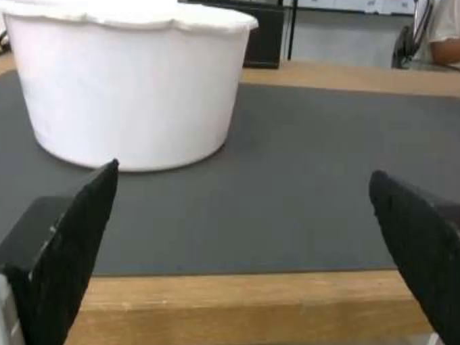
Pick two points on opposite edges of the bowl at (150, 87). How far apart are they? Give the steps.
Real span ≈ 18.5 cm
Endpoints: (20, 81), (237, 91)
Span in pixels = √((237 − 20)² + (91 − 81)²) = 217 px
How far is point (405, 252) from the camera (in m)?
0.106
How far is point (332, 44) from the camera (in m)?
3.088
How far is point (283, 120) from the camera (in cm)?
41.9
